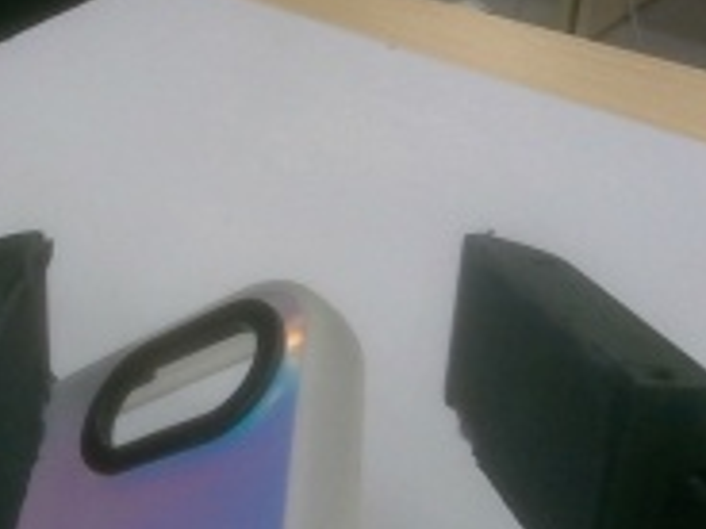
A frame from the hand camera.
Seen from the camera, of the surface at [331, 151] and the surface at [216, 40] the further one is the surface at [216, 40].
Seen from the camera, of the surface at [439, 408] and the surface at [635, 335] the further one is the surface at [439, 408].
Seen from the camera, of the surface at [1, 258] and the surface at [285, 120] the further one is the surface at [285, 120].
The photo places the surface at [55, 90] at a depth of 42.5 centimetres.
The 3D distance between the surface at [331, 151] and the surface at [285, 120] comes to 3.5 centimetres.
